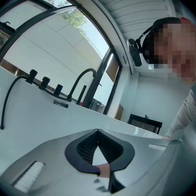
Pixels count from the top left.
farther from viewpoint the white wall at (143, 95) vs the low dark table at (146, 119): white wall
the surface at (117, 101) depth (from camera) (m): 1.7
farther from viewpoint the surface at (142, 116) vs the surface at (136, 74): surface at (136, 74)
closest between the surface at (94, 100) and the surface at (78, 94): surface at (78, 94)
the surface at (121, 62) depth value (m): 2.1
